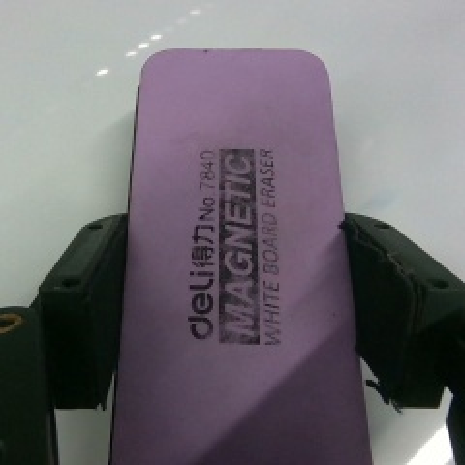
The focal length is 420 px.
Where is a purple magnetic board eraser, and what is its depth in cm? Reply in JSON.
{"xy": [241, 394], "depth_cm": 7.8}
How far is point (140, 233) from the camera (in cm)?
8.9
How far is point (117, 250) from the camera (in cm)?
8.3
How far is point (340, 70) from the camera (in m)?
0.147
